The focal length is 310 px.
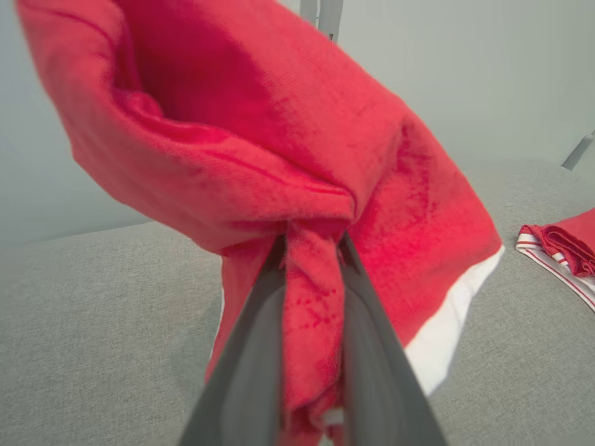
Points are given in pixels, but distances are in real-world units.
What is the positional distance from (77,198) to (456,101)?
2.913ft

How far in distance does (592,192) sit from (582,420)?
442 mm

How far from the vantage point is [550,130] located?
36.78 inches

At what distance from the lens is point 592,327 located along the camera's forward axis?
12.29 inches

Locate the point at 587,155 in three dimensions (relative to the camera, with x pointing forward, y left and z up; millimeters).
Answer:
(1007, -1024, 237)

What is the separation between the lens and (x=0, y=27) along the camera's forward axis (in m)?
0.377

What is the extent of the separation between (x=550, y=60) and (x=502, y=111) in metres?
0.160

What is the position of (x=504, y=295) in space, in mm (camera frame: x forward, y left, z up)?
(329, -229, -80)

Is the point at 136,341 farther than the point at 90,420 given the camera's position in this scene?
Yes

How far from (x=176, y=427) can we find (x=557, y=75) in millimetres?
1115

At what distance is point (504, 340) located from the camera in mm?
293

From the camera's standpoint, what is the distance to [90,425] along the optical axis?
22.5cm

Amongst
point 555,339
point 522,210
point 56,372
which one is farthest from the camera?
point 522,210

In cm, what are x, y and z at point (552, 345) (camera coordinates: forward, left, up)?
(29.4, -25.6, -12.4)

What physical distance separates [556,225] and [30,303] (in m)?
0.587

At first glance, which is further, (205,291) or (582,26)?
(582,26)

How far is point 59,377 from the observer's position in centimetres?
24.5

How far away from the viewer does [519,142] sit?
928 millimetres

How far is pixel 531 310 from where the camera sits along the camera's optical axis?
0.319 metres

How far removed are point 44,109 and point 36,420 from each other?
1.505ft

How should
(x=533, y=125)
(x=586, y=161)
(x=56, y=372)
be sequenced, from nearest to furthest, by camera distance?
(x=56, y=372) < (x=533, y=125) < (x=586, y=161)

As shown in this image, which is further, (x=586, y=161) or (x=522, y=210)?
(x=586, y=161)

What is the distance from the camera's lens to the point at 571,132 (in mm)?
981
